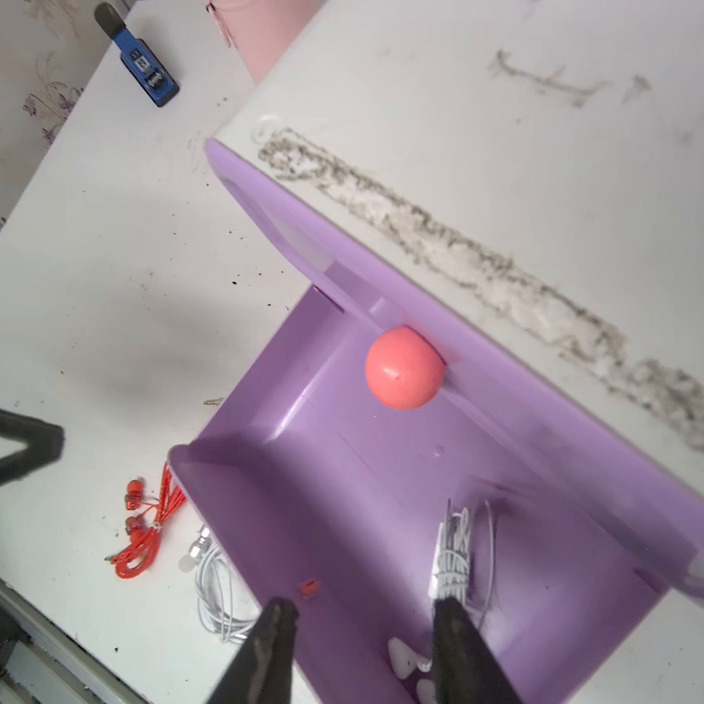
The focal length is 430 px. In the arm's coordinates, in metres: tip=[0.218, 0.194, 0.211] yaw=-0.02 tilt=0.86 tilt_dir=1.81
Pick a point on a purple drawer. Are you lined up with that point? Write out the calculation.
Purple drawer: pixel (333, 475)
Spot straight below the gripper: (435, 582)
Offset right in the picture ≈ -0.059 m
Offset up in the picture ≈ 0.054 m
Picture right, in the arm's axes = (cos(yaw), sin(yaw)) = (cos(-0.02), sin(-0.02)) = (1.000, -0.020)
Picture up, in the arm's axes = (-sin(yaw), cos(yaw)) = (0.020, 1.000)
Move = offset right × picture right + offset up × picture up = -0.059 × (1.000, -0.020) + 0.054 × (0.020, 1.000) = (-0.058, 0.055) m
Target = tip + move = (0.218, 0.194) + (-0.058, 0.055) = (0.160, 0.249) m
Length of the move = √((-0.058)² + 0.055²) = 0.080 m
Lined up (within 0.02 m)? 0.080 ≥ 0.02, so no
